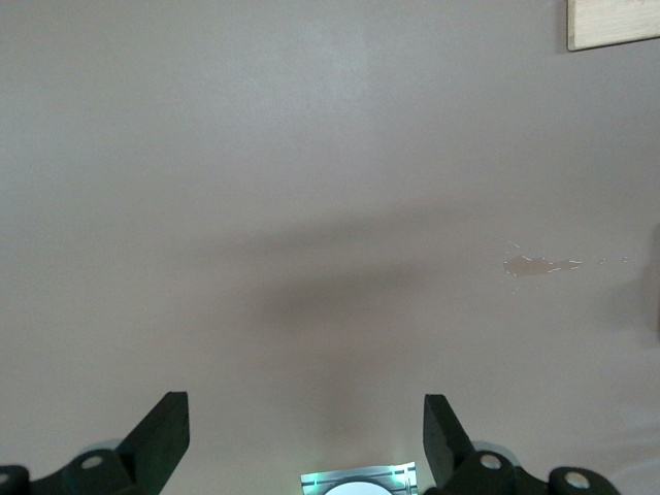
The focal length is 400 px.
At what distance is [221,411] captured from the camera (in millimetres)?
637

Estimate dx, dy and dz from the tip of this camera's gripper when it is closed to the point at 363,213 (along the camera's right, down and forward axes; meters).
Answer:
(0.052, -0.115, 0.387)

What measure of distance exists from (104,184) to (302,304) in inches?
12.46

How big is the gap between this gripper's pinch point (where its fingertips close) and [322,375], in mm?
475

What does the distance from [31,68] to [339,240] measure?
1.454 feet

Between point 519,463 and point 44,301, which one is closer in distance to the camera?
point 44,301

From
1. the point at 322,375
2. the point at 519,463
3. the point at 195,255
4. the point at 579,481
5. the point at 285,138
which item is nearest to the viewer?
the point at 579,481

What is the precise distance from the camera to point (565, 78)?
1.656 ft

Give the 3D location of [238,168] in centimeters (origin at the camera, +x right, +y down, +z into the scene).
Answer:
(-12.5, -11.1, 53.1)

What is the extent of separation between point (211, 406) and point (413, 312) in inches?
13.81

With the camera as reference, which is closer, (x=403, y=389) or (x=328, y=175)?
(x=328, y=175)

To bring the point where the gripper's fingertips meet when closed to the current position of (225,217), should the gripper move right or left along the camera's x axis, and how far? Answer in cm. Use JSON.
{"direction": "left", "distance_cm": 13.8}

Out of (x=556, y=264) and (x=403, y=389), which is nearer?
(x=556, y=264)

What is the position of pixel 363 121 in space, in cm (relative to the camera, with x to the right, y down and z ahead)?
(3.9, -16.9, 51.6)

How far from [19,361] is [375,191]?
1.955 feet

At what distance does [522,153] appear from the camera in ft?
1.741

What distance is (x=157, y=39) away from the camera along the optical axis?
19.07 inches

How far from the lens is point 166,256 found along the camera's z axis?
22.17 inches

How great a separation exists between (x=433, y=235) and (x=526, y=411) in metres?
0.343

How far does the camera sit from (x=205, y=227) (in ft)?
1.813

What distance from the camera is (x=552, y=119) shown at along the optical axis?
20.43 inches

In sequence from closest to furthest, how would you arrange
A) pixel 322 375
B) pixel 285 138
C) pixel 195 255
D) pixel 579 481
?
1. pixel 579 481
2. pixel 285 138
3. pixel 195 255
4. pixel 322 375

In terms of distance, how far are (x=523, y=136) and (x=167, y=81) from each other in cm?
46.4

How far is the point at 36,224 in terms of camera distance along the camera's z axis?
1.794ft

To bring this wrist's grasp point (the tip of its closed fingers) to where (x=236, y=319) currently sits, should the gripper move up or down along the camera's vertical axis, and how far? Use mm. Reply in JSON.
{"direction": "down", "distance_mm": 37}

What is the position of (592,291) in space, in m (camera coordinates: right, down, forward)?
(0.385, 0.058, 0.589)

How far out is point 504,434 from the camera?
65.7 centimetres
